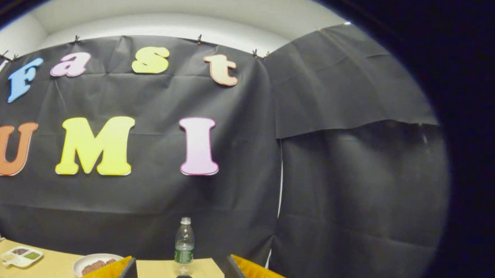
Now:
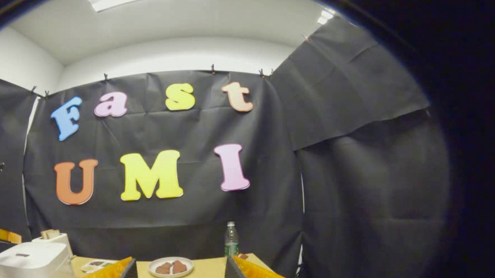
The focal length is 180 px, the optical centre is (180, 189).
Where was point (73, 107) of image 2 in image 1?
[32, 68]
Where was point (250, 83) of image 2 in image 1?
[239, 60]
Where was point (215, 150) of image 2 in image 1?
[180, 122]
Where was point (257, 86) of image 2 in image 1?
[247, 64]
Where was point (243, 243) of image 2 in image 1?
[201, 244]
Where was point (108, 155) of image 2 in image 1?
[51, 118]
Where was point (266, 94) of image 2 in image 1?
[255, 74]
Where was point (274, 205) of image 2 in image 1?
[245, 199]
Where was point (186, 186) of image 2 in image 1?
[136, 163]
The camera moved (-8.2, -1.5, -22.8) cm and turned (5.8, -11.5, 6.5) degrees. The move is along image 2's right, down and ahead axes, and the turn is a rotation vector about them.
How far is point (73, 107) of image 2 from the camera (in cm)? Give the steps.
Same point in image 1: (32, 68)
Lens distortion: too large to triangulate
Depth ~ 100.8 cm
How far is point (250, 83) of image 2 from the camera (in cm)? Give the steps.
Same point in image 1: (239, 60)
Lens distortion: too large to triangulate
Depth ~ 111.2 cm
